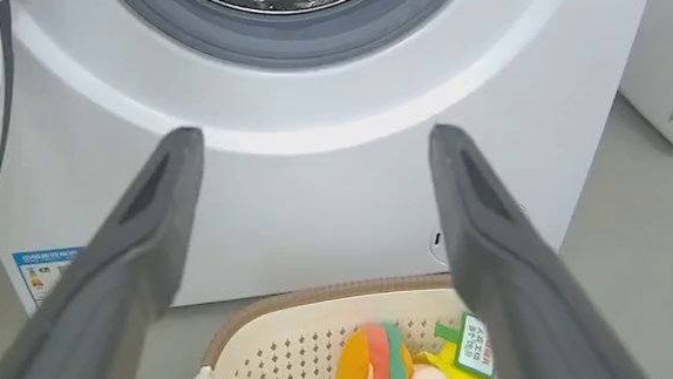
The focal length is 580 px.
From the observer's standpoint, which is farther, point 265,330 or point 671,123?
point 671,123

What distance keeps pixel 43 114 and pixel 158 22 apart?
0.122m

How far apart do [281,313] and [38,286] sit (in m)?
0.269

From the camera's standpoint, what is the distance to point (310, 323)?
52.8 cm

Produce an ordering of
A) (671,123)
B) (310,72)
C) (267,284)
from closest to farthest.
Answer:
(310,72)
(267,284)
(671,123)

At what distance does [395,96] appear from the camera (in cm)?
52.5

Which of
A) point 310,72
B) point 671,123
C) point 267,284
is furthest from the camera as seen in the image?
point 671,123

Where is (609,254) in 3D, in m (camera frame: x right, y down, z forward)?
(0.349, 0.082, 0.758)

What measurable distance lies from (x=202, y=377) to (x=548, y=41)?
1.292ft

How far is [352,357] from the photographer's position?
0.509 m

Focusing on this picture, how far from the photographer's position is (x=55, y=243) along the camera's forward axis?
1.825 ft

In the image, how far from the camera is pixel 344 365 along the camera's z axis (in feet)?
1.683

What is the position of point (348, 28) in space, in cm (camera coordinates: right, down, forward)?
(0.9, -13.8, 48.0)

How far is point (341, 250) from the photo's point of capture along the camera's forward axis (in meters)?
0.631

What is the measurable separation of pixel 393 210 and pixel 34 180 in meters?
0.341

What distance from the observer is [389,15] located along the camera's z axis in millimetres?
474

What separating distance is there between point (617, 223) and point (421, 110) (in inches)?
16.73

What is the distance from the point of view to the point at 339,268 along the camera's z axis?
2.130 ft

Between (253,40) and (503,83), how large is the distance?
228mm

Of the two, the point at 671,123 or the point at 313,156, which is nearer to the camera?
the point at 313,156

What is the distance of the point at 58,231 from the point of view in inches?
21.59

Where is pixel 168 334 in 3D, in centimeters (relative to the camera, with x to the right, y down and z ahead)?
(-18.8, 15.9, 65.7)
